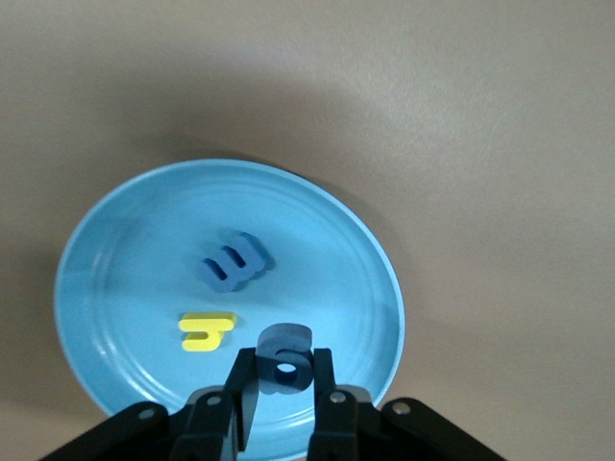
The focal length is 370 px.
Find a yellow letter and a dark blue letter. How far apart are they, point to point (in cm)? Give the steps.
Yellow letter: at (207, 332), depth: about 23.0 cm
Dark blue letter: at (286, 361), depth: about 14.3 cm
Gap in the image plane: about 5.6 cm
Depth gap = 23.0 - 14.3 = 8.7 cm
Distance = sqrt(gap in the image plane^2 + depth gap^2) = sqrt(5.6^2 + 8.7^2) = 10.3 cm
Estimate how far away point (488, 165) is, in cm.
20.4
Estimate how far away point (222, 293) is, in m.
0.223
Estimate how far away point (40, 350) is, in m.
0.243
